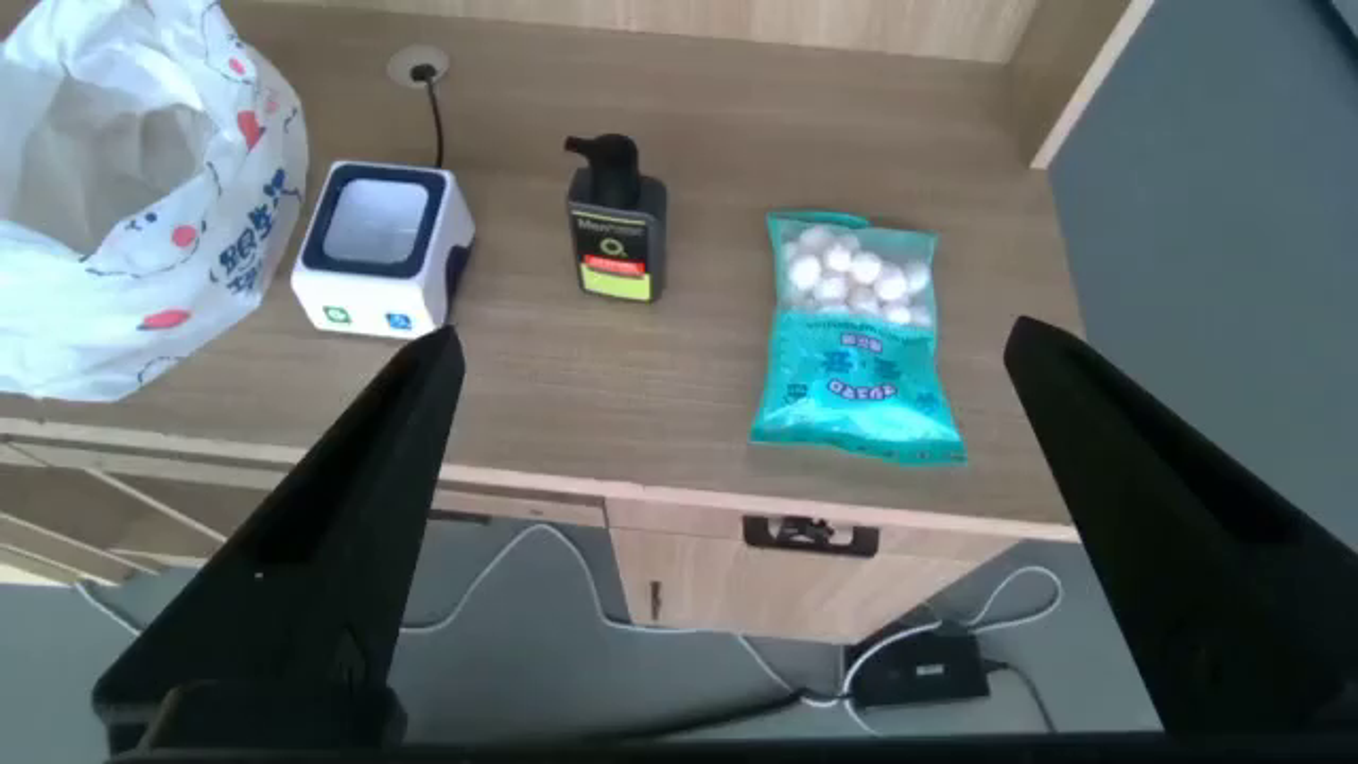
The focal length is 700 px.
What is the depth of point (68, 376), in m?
0.469
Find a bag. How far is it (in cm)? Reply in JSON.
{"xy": [856, 400], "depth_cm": 46.2}
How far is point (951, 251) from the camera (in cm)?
57.5
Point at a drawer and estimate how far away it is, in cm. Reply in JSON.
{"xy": [709, 580], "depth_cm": 78.2}
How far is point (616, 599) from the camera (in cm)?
112.8
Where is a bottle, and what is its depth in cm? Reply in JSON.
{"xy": [616, 198], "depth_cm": 43.9}
